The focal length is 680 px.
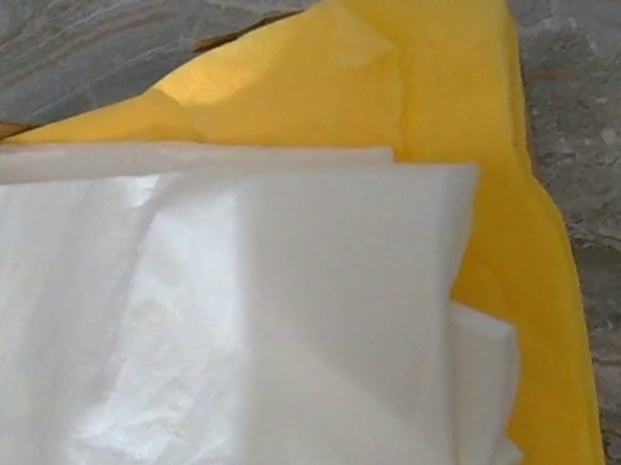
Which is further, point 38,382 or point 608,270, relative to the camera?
point 38,382

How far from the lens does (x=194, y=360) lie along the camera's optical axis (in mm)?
155

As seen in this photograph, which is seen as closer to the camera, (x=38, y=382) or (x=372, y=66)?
(x=372, y=66)

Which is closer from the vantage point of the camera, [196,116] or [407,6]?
[407,6]

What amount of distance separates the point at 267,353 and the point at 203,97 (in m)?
0.06

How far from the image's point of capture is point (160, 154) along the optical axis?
165 mm

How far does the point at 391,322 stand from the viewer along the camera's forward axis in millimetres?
110

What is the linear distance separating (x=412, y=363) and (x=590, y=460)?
33 millimetres

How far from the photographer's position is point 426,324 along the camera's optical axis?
10.5cm

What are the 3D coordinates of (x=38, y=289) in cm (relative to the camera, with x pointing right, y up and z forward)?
(-7.6, -1.6, 19.3)

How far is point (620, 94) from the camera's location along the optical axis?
0.16 m

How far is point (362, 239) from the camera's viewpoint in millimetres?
112

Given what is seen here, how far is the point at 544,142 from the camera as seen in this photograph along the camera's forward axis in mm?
168

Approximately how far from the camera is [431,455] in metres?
0.11

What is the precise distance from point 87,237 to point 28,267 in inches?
1.06

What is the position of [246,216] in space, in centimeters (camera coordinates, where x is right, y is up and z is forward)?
(-1.2, 0.3, 13.3)

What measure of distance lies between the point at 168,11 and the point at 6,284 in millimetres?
99

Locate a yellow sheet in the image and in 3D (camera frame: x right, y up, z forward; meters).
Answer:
[492,123], at (0.026, 0.016, 0.098)
